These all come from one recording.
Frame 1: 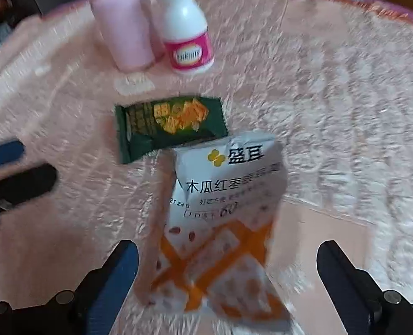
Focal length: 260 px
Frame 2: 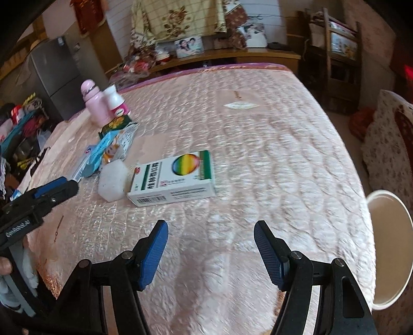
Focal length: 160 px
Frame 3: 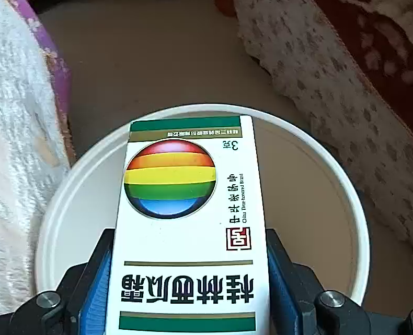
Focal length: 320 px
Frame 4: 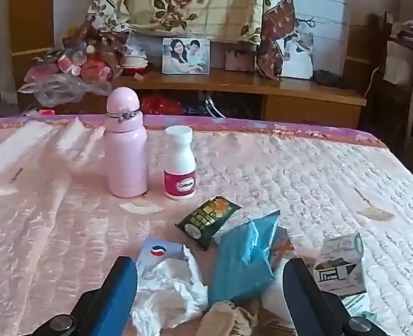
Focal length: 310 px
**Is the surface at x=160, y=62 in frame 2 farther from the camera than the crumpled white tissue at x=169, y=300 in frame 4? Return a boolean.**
True

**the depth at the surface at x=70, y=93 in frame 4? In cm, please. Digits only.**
136.3

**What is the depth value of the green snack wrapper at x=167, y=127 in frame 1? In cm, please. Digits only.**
18.5

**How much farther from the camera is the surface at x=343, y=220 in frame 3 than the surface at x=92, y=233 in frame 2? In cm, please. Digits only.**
5.7

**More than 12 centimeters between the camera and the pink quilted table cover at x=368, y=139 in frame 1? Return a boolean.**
True

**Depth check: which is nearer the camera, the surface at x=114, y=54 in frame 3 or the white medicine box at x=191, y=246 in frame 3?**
white medicine box at x=191, y=246 in frame 3

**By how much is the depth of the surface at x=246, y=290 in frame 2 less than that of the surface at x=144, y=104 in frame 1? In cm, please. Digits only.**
7.5

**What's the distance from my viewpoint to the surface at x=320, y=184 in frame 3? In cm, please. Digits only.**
26.7

